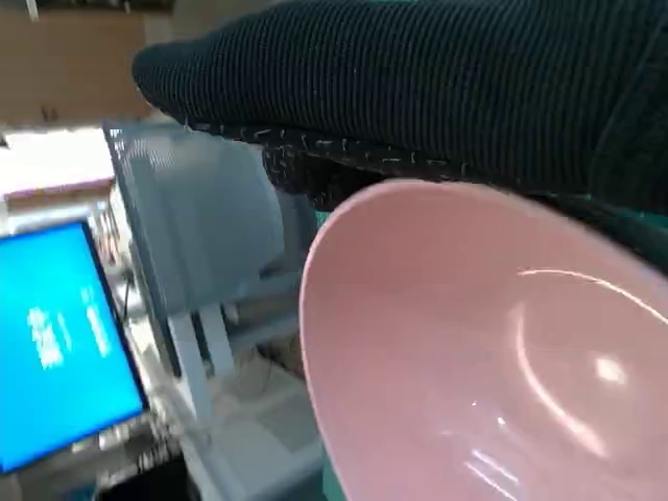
Distance of the surface at (382, 422) from the lens, in inches? -> 5.0
Could you work out the distance between the surface at (402, 296) and the surface at (519, 278), in inches? -> 1.2
For this image, determine the depth of the surface at (554, 356). [inches] -> 4.5
Find the distance between the surface at (402, 296) and the camera. [inches] -> 4.6
